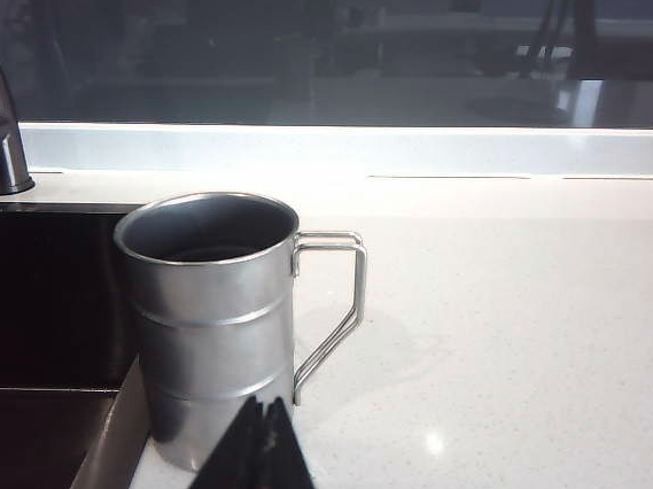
Query: If you want to line up with the mug at pixel column 212, row 321, is it a left or a right move?
Result: left
Query: Advance the TCP 11 centimetres along its approach direction: would it remain short of the mug at pixel column 212, row 321? Answer yes or no.
Result: no
